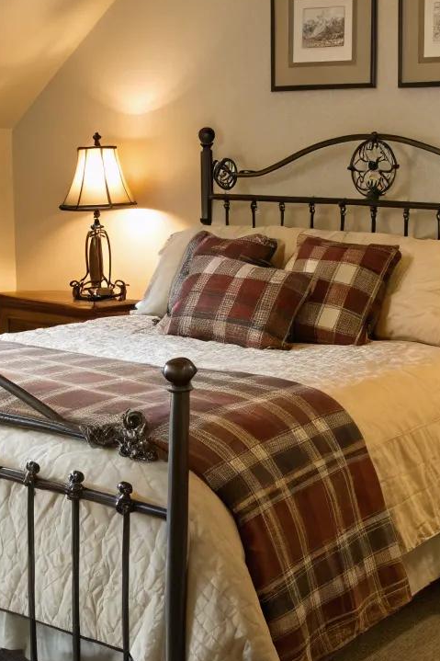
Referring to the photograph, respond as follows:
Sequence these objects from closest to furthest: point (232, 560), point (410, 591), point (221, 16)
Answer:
1. point (232, 560)
2. point (410, 591)
3. point (221, 16)

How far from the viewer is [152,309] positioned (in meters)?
4.16

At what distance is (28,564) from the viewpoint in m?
2.49

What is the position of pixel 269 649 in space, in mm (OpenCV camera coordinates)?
(93, 597, 2276)

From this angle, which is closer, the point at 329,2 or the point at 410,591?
the point at 410,591

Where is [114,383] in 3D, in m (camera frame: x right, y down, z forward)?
(-0.25, 0.13, 2.90)

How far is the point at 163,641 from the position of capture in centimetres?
229

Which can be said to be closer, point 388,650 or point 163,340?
point 388,650

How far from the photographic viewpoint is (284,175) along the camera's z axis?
14.7 ft

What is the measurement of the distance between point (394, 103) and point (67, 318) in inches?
59.4

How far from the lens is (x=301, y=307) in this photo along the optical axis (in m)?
3.70

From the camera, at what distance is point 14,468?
256 centimetres

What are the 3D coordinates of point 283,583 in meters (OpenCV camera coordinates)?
(0.13, 0.51, 2.43)

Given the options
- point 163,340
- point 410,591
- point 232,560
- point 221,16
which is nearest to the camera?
point 232,560

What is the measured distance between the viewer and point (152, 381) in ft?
9.66

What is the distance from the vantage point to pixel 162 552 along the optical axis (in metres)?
2.30

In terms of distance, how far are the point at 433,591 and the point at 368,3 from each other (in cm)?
202

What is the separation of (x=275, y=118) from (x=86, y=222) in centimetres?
107

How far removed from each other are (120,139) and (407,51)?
4.47 ft

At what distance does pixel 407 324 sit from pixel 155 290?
961 mm

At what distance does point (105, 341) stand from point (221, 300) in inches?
15.0

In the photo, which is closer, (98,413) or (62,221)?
(98,413)

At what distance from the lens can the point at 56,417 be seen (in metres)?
2.45
